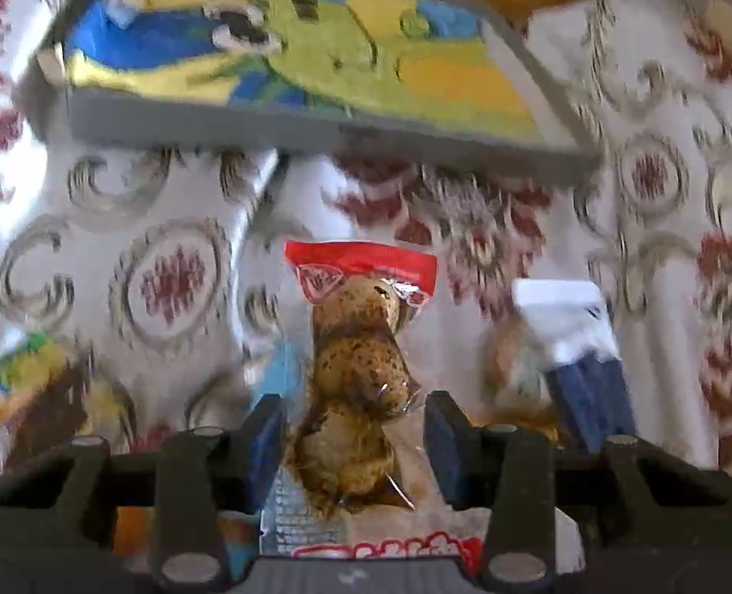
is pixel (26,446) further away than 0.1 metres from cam yes
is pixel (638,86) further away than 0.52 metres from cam no
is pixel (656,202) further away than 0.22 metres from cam yes
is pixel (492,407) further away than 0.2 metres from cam yes
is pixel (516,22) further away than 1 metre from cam no
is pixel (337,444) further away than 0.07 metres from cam yes
